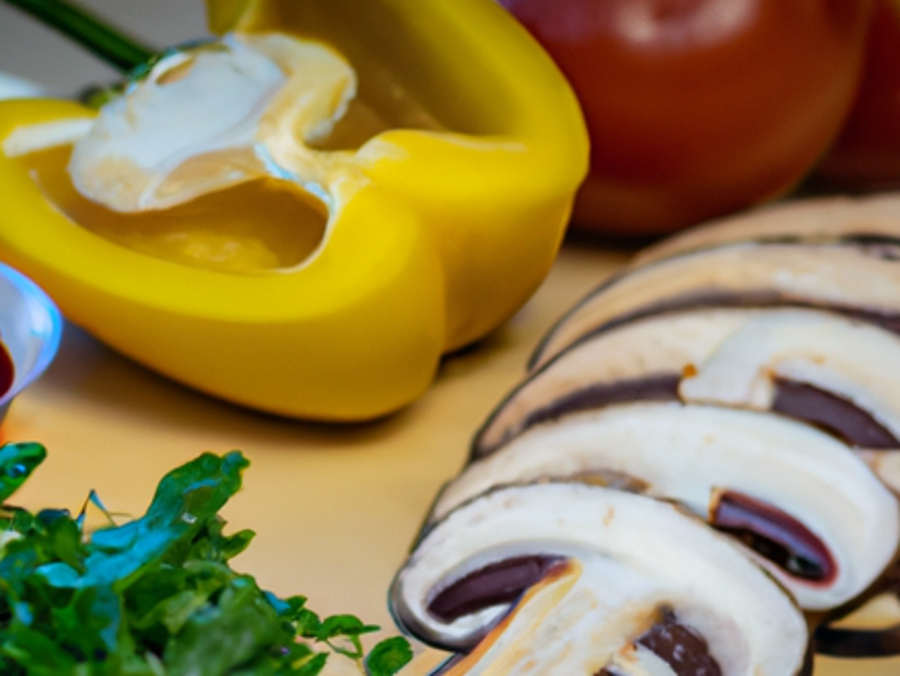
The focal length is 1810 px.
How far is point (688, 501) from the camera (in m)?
0.216
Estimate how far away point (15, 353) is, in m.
0.239
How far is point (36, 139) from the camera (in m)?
0.251
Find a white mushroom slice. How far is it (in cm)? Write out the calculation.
Location: (602, 625)
Opposite edges: (396, 588), (804, 658)
Size in pixels = √((804 - 396)² + (658 - 588)²) = 414 px
True size ≈ 4.7 cm
Depth = focal length × true size / size in pixels = 1810 × 4.7 / 414 = 20.5 cm
